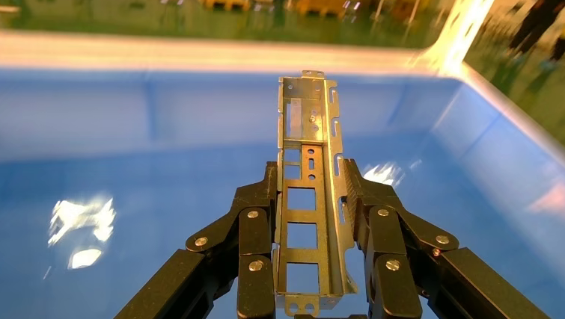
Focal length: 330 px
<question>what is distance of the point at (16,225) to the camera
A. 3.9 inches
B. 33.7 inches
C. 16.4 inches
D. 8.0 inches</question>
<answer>D. 8.0 inches</answer>
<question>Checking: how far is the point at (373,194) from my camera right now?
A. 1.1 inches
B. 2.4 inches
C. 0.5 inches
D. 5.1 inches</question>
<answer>D. 5.1 inches</answer>
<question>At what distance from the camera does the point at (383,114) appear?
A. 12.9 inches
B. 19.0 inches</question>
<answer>A. 12.9 inches</answer>
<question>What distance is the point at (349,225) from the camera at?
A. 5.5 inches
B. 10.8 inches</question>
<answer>A. 5.5 inches</answer>
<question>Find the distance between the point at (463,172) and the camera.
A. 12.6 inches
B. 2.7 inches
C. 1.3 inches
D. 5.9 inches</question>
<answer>A. 12.6 inches</answer>
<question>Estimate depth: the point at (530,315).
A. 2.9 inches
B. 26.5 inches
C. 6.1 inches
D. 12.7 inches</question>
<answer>A. 2.9 inches</answer>
